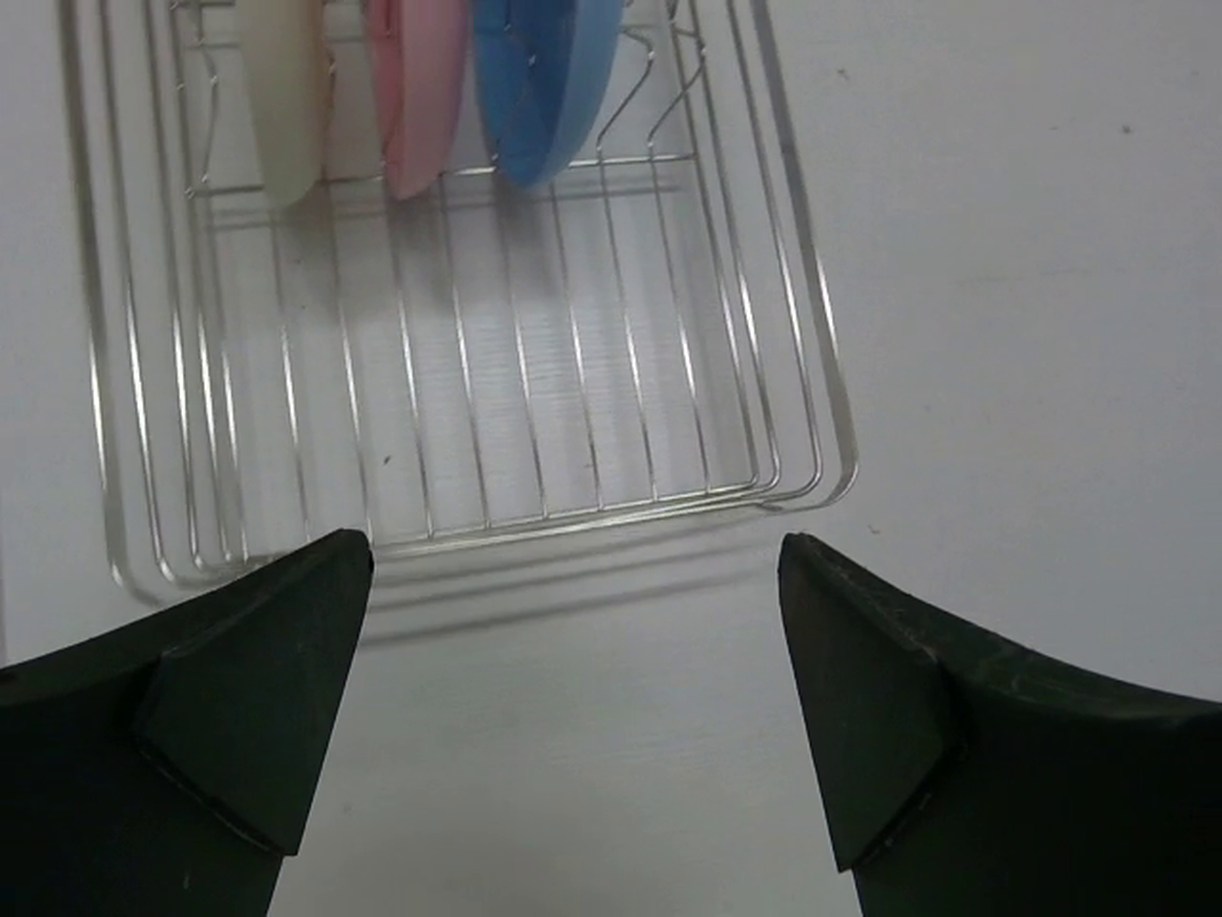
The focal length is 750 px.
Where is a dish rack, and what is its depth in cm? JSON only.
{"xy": [472, 363], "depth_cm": 42.0}
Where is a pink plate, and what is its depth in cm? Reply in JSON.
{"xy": [417, 37], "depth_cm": 26.7}
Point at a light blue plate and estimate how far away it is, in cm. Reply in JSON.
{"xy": [545, 52], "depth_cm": 31.0}
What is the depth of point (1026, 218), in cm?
48.7
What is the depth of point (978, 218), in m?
0.481
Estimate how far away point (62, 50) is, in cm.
41.0
